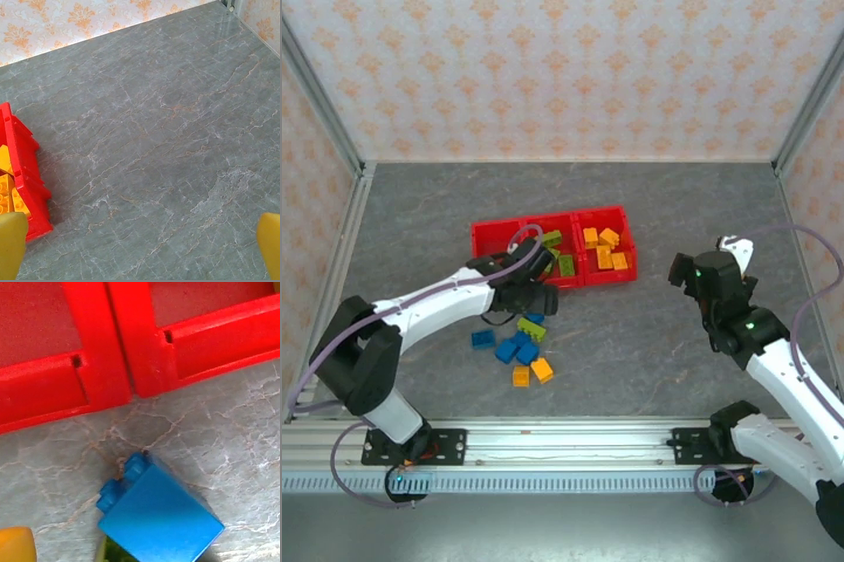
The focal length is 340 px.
For the fingertips to be even with the glossy blue brick @ (x=160, y=522), the arm must advance 3 centimetres.
